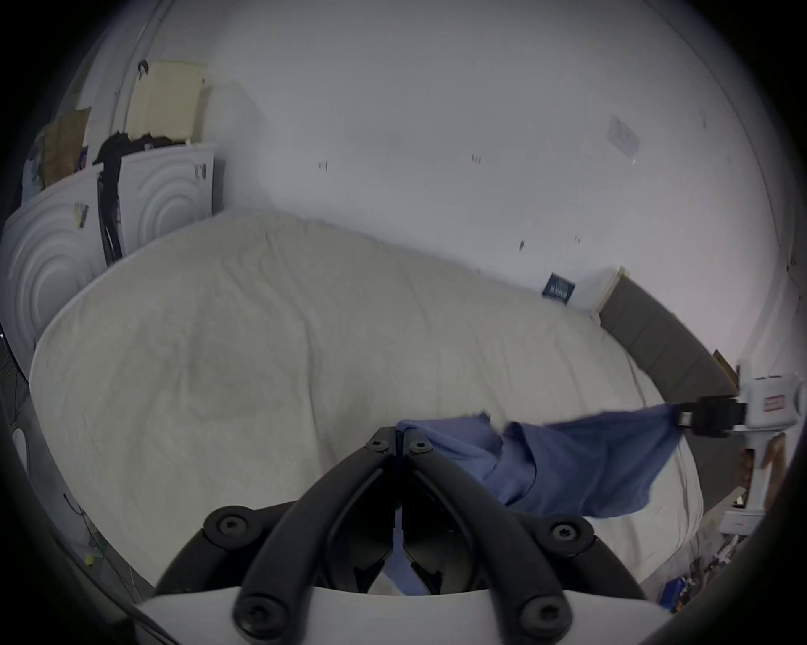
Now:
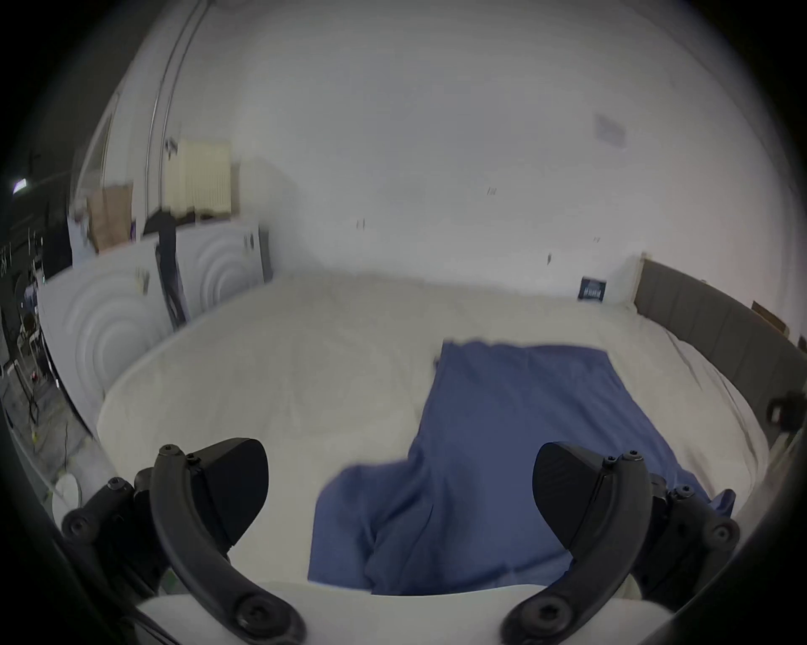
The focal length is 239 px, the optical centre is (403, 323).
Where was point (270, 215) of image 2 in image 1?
[231, 144]
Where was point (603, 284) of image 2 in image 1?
[571, 286]
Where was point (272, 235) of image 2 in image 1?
[229, 165]
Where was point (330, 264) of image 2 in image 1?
[282, 205]
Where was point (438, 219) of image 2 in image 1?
[409, 176]
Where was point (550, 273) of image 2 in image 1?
[518, 261]
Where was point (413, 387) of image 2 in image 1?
[321, 373]
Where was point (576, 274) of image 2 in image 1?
[545, 269]
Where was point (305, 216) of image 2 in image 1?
[267, 149]
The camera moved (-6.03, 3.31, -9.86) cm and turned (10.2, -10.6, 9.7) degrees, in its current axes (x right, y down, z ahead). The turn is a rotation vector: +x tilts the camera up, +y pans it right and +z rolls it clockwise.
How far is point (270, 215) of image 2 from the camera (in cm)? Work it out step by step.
In image 1: (231, 144)
Lens distortion: too large to triangulate
Depth ≈ 121.4 cm
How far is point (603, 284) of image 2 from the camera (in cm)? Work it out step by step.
In image 1: (571, 286)
Lens distortion: too large to triangulate
Depth ≈ 101.3 cm
